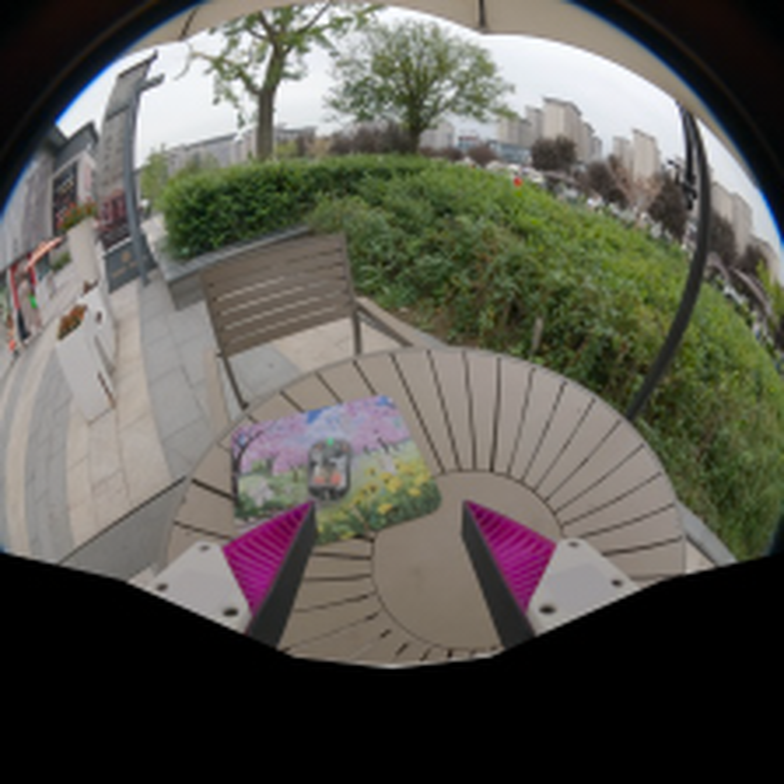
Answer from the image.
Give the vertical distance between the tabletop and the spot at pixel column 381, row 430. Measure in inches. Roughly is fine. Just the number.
0
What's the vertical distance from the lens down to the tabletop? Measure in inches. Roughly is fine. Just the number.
14
